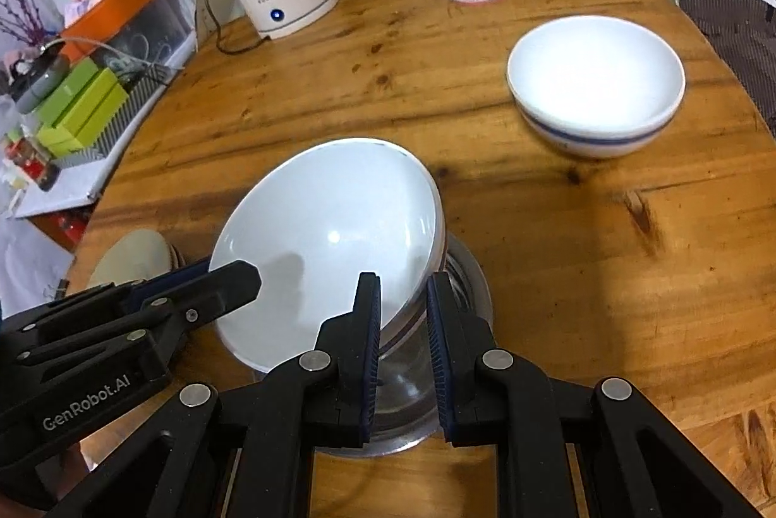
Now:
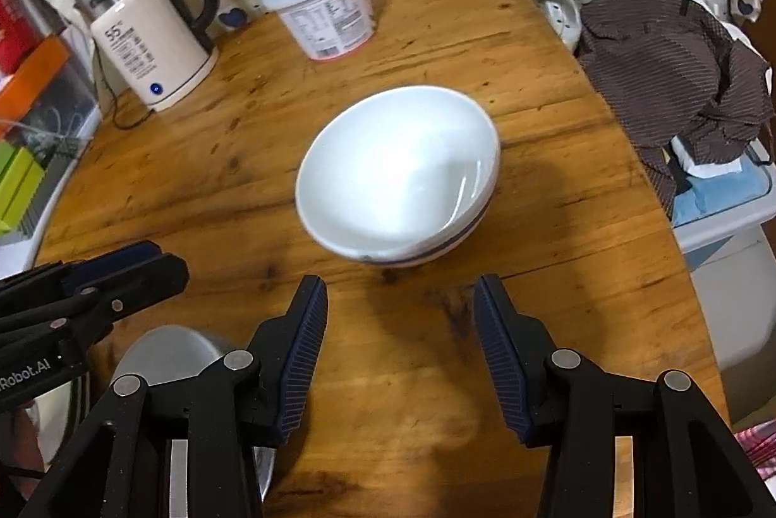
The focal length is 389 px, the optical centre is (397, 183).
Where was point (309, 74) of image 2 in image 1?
[454, 13]
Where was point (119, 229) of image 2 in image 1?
[233, 140]
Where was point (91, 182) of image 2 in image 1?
[190, 101]
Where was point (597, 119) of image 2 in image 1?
[724, 78]
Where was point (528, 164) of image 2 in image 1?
hidden
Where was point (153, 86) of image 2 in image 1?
[274, 12]
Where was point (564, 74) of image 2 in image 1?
[693, 40]
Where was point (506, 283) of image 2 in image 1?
[673, 190]
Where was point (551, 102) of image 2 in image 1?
[687, 60]
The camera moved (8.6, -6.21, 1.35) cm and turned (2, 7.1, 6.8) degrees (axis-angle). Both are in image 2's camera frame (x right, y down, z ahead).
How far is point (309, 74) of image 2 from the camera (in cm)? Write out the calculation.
Match in image 1: (454, 13)
Lens distortion: too large to triangulate
Estimated depth: about 40.1 cm
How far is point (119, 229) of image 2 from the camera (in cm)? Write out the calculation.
Match in image 1: (233, 140)
Lens distortion: too large to triangulate
Estimated depth: about 35.7 cm
